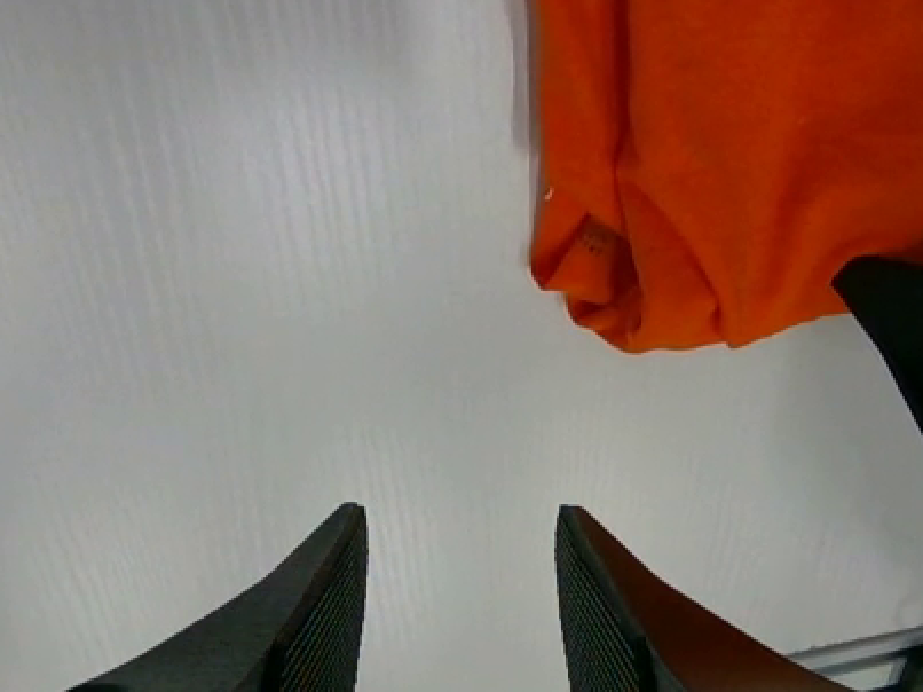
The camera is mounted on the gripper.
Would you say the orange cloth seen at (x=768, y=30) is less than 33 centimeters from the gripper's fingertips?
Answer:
yes
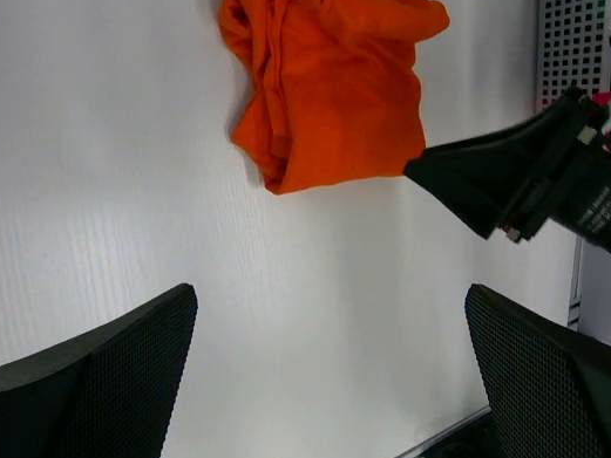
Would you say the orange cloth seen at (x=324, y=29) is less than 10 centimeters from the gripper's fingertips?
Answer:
no
